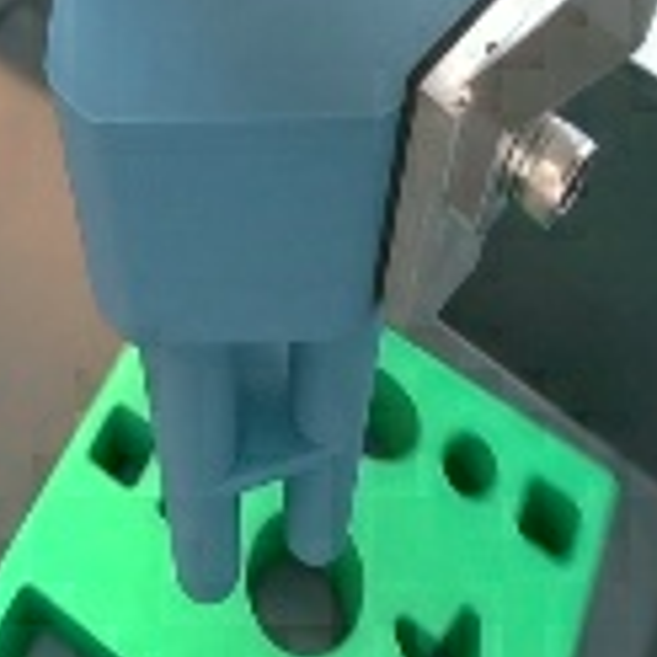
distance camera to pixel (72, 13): 11.4 centimetres.
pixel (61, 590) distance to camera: 35.6 centimetres.
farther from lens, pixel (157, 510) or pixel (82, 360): Pixel (82, 360).
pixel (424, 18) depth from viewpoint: 11.7 centimetres.
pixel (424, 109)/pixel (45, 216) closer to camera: Pixel (424, 109).
